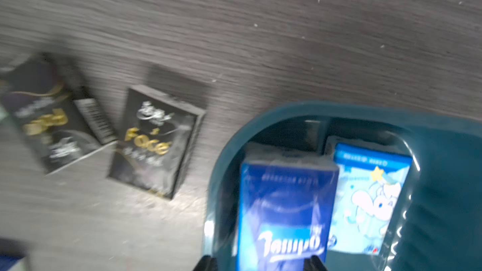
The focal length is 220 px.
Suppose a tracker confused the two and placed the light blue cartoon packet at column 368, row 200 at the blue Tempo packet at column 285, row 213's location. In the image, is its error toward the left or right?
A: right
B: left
B

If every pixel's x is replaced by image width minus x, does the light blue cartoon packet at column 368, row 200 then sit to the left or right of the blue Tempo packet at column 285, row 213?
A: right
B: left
B

